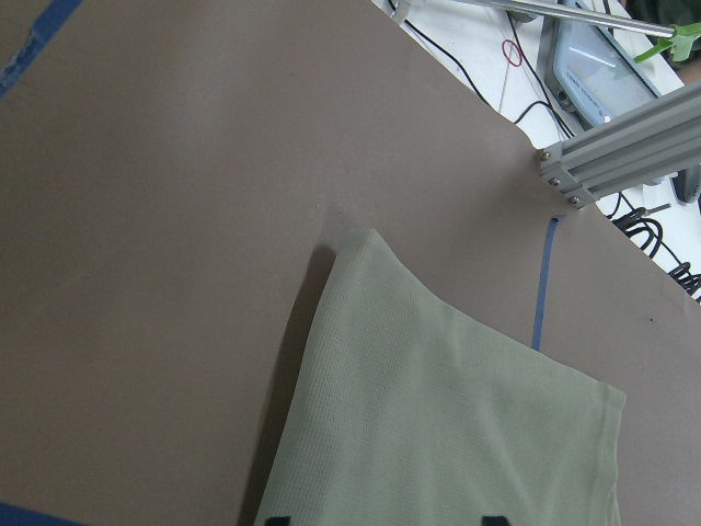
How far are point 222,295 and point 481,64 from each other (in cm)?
54.3

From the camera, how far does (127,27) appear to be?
0.278 meters

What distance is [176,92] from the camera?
28.6 cm

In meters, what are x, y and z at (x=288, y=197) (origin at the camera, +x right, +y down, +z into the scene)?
(-0.038, -0.042, 0.313)

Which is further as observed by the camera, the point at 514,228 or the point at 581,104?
the point at 581,104

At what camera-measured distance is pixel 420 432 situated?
0.328 meters

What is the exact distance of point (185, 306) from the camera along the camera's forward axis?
0.851 ft

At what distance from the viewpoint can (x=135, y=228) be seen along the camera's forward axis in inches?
10.00

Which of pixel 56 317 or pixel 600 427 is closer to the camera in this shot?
pixel 56 317

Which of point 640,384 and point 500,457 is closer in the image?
point 500,457

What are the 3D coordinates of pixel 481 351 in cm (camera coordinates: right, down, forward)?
(9.7, 6.4, 38.0)

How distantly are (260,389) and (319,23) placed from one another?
25.8 cm

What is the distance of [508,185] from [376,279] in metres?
0.190

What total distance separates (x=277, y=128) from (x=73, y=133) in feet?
0.384

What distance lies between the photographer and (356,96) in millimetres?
369

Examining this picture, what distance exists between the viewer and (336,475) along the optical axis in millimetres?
285

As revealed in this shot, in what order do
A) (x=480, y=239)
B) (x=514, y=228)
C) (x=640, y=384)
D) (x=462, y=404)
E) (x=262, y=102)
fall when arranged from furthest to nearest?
(x=640, y=384) → (x=514, y=228) → (x=480, y=239) → (x=462, y=404) → (x=262, y=102)

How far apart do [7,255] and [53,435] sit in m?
0.079

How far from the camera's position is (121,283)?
0.799ft

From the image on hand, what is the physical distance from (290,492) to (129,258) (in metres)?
0.145

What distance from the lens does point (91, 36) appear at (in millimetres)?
265

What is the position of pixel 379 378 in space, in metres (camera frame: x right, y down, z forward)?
(0.018, 0.071, 0.321)

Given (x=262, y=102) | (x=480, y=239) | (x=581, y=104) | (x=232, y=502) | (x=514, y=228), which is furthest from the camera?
(x=581, y=104)
